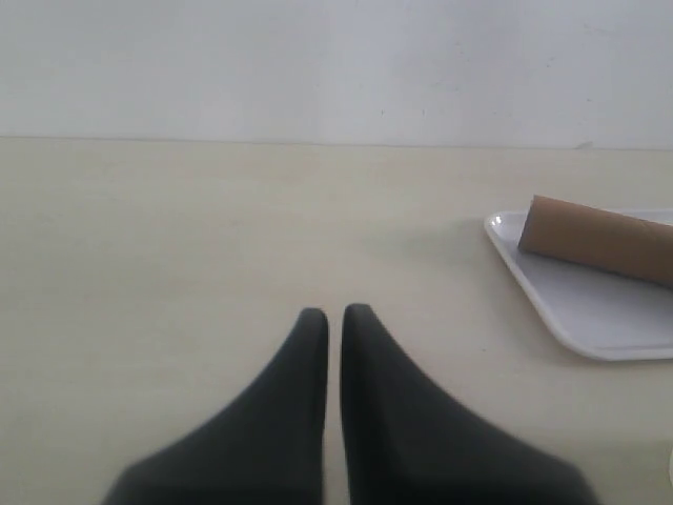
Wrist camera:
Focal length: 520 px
Could you estimate how far the white tray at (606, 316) is from the fingertips of the gripper, in centimetres? Roughly is fine. Reply in plain English.
The fingertips are 35 cm from the white tray.

Does reaching the cardboard tube mean moving the hand left or right? Reply in plain English.
It's right for the cardboard tube.

How far away along the pointing direction is the cardboard tube from the gripper fingertips, in centimetres? Roughly is fine. Reply in plain English.
About 28 cm along the axis.

